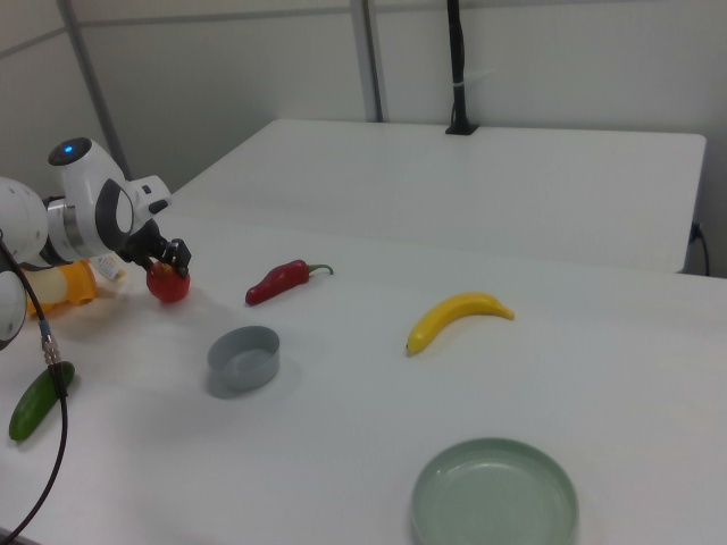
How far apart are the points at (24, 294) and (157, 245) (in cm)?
54.7
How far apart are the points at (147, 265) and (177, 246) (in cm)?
12.7
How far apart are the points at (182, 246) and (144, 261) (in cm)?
11.5
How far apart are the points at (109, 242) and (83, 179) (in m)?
0.100
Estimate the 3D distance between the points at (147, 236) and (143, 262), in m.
0.130
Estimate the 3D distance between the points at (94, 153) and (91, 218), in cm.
10.5
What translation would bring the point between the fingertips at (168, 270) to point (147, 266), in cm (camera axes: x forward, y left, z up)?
-1.1, 3.9, 0.9
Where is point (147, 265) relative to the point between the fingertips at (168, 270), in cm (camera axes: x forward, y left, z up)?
-1.1, 3.8, 1.1
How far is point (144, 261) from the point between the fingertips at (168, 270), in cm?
4.8
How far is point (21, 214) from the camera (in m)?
0.780
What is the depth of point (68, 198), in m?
1.022
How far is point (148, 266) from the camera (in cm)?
133.1
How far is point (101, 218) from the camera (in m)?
1.016
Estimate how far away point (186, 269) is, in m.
1.317
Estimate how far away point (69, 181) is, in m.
1.023
